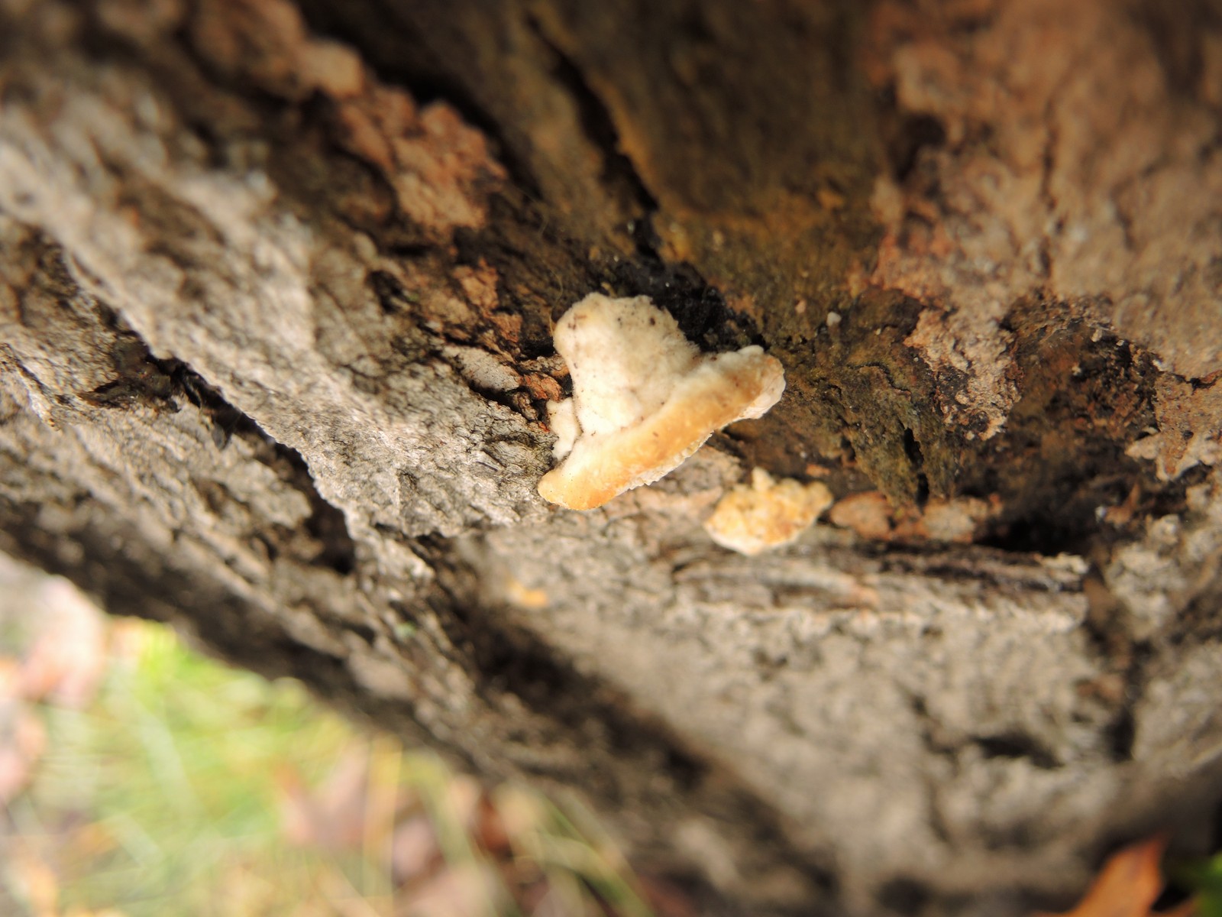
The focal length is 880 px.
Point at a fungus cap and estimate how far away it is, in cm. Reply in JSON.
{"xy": [641, 399], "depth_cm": 7.5}
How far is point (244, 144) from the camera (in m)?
0.060
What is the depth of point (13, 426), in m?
0.096
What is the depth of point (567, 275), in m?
0.077
